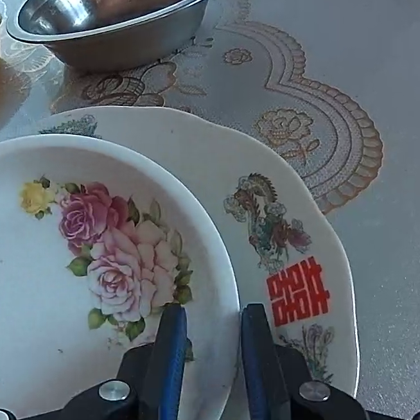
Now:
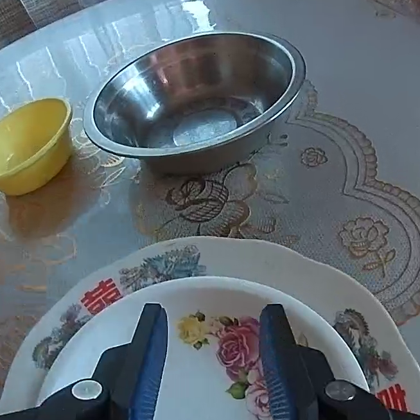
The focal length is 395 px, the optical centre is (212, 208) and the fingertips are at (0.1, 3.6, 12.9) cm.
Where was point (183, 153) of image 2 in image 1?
[94, 36]
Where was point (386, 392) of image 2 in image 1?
[297, 267]
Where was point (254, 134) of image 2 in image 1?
[170, 22]
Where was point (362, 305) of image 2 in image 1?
[272, 172]
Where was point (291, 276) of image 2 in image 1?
[196, 144]
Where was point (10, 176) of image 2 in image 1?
out of view
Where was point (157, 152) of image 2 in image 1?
[70, 36]
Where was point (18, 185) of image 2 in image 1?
out of view
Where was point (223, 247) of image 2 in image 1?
[124, 116]
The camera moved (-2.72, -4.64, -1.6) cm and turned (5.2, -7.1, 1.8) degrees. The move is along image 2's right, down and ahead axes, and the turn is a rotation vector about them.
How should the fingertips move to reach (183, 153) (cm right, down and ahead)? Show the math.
Same point in image 1: (94, 36)
Lens distortion: too large to triangulate
Depth ≈ 24.5 cm
Right of the camera = (x − centre x) × depth / focal length = (183 − 212) × 24.5 / 395 = -1.8 cm
Down from the camera = (y − centre y) × depth / focal length = (153 − 208) × 24.5 / 395 = -3.4 cm
Offset = (right, down, depth) − fingertips = (-1.8, -3.4, 24.5) − (0.1, 3.6, 12.9) = (-1.9, -7.0, 11.6) cm
Between the fingers? no
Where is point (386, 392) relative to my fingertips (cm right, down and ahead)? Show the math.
Same point in image 1: (297, 267)
Lens distortion: too large to triangulate
Depth ≈ 14.0 cm
Right of the camera ≈ 7.2 cm
Down from the camera ≈ 7.6 cm
Offset = (right, down, depth) − fingertips = (7.2, 7.6, 14.0) − (0.1, 3.6, 12.9) = (7.1, 4.0, 1.1) cm
Between the fingers? no
